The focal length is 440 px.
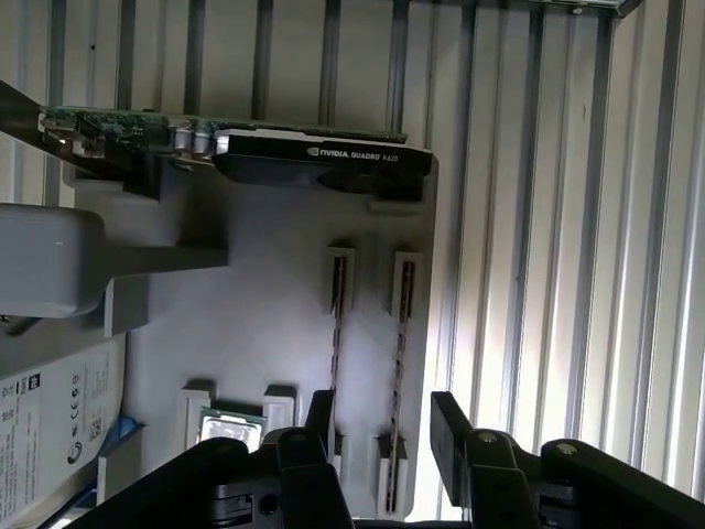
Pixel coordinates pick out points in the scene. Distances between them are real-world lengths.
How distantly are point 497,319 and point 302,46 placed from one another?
0.633 feet

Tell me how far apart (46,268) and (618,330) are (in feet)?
0.92

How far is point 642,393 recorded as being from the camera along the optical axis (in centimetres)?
26.0

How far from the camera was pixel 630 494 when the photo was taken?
0.09 metres

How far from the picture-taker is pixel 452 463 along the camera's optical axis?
0.12 metres

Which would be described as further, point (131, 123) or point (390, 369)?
point (390, 369)

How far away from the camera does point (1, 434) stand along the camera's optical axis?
164mm

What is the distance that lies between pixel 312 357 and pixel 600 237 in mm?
183

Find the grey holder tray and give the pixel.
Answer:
[264,299]

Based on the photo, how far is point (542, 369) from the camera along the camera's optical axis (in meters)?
0.26

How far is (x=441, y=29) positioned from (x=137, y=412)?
0.28 metres

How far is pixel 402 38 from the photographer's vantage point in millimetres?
247

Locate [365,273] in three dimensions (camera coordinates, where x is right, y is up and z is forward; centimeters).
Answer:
(0.7, -0.3, 24.7)

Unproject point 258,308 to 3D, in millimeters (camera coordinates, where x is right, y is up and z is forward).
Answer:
(-54, -22, 248)

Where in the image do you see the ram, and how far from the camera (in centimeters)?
(399,343), 25.0 centimeters

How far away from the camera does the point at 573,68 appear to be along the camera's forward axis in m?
0.25

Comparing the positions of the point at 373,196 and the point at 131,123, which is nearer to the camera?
the point at 131,123

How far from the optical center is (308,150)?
17.2 centimetres

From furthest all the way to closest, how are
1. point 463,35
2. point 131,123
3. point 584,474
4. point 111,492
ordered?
1. point 463,35
2. point 111,492
3. point 131,123
4. point 584,474
